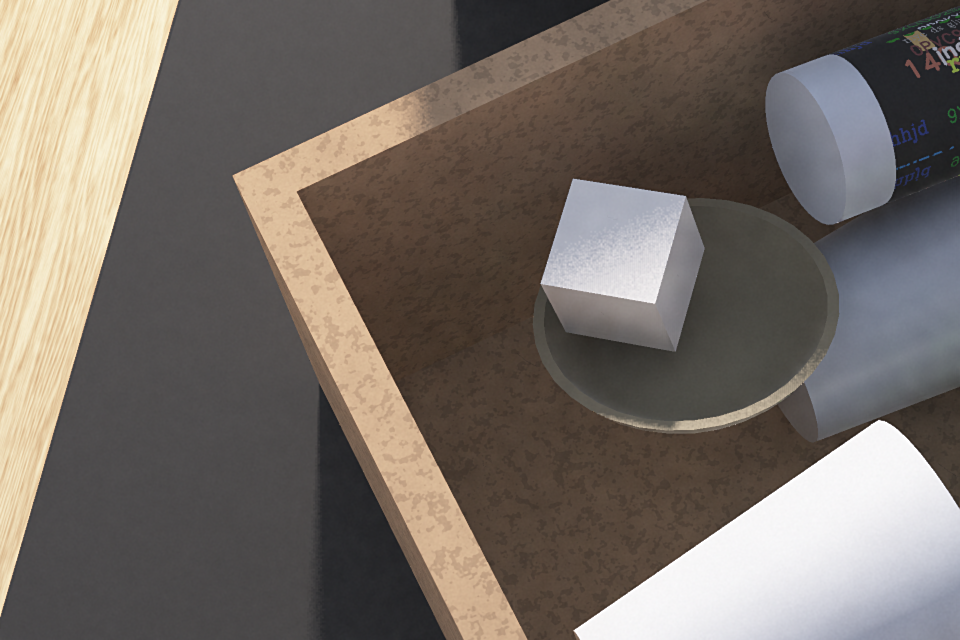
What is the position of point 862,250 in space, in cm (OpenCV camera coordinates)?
(10.5, -1.9, 61.5)

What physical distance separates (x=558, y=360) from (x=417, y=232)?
0.193 ft

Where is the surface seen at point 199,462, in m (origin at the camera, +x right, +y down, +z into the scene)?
(-0.086, 0.043, 0.681)

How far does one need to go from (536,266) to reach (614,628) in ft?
0.56

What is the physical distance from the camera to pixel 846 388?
60.9 centimetres

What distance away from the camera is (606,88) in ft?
1.98

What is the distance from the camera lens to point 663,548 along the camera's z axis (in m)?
0.65

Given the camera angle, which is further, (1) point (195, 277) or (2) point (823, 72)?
(1) point (195, 277)

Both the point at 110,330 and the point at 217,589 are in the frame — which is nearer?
the point at 217,589

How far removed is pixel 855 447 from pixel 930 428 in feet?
0.43

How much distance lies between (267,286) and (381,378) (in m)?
0.17

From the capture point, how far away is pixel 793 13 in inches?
24.23

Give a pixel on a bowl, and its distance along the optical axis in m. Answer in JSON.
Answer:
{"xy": [725, 335], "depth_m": 0.607}

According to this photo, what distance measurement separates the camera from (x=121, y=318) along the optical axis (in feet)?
2.33

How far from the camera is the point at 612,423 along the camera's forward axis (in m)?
0.67

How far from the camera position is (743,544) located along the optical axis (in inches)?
20.47

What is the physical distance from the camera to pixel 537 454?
66.4 cm

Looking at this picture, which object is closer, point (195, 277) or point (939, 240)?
point (939, 240)
